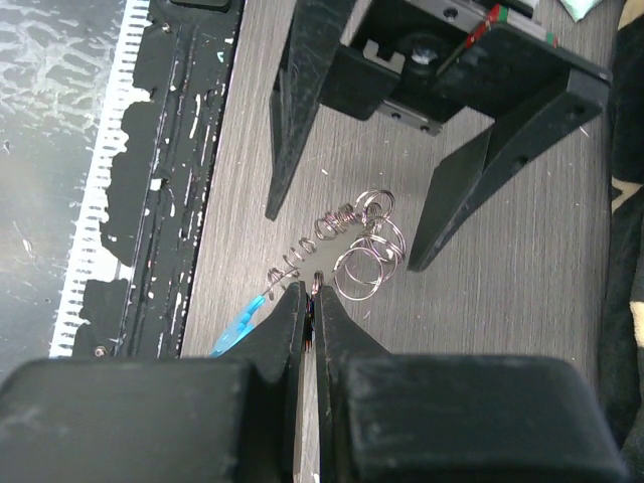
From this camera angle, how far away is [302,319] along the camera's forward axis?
113mm

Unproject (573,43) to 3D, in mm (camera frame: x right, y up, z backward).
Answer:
(276, 217, -420)

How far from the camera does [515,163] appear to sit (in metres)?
0.190

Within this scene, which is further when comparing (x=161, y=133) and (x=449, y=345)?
(x=161, y=133)

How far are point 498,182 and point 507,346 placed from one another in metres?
0.244

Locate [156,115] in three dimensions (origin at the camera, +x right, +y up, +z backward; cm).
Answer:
(-17.0, 13.9, -41.8)

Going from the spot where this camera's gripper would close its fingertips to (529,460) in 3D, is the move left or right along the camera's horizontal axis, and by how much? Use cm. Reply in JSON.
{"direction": "right", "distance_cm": 1.8}

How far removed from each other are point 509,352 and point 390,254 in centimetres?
14.8

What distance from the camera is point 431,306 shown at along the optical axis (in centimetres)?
38.7

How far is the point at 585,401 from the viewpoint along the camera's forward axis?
32 mm

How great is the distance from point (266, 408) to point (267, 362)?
27 millimetres

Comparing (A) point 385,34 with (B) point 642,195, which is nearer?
(A) point 385,34

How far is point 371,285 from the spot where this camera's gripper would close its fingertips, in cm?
25.0

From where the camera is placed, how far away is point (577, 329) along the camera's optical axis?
381 mm

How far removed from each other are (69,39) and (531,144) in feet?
1.587

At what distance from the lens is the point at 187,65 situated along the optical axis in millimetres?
427

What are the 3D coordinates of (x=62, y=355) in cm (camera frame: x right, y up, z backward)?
(-25.1, -10.9, -38.8)

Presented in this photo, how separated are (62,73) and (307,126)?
0.389 metres

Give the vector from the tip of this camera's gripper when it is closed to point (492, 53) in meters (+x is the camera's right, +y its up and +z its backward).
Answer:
(0.077, 0.099, -0.017)

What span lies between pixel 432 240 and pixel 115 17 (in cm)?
43.8

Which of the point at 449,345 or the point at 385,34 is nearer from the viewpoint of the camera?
the point at 385,34

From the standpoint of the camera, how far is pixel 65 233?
0.404 meters

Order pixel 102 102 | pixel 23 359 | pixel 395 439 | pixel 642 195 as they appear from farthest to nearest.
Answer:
pixel 102 102
pixel 23 359
pixel 642 195
pixel 395 439

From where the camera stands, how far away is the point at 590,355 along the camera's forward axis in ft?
1.237

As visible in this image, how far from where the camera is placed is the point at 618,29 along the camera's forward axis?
40.5cm

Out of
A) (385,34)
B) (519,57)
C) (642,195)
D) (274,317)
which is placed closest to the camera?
(274,317)

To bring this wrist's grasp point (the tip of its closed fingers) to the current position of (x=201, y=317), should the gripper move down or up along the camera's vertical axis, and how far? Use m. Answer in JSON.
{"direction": "down", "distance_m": 0.053}
